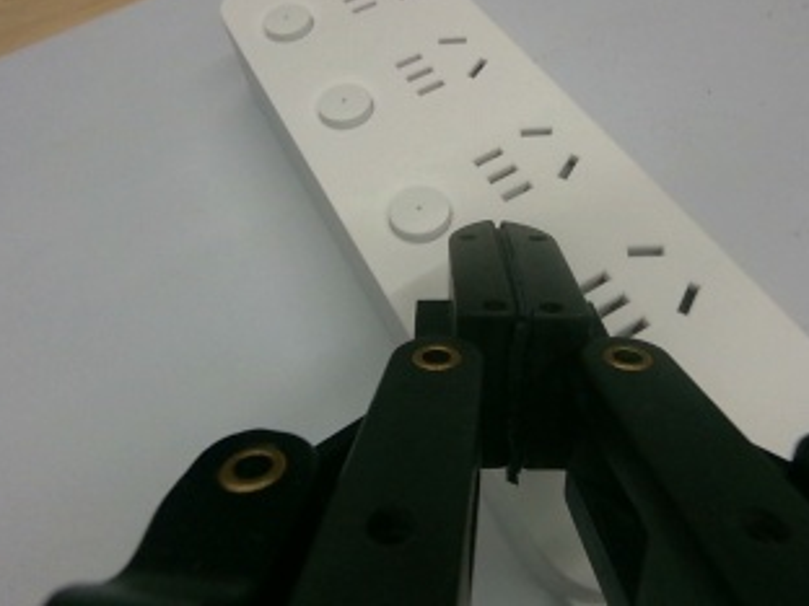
Edge to edge, how wide is the round button @ <421, 211>?
0.6 inches

From this vantage point, how far off is the round button @ <421, 211>?
(a) 5.3 inches (b) 3.4 inches (c) 12.3 inches (d) 8.1 inches
a

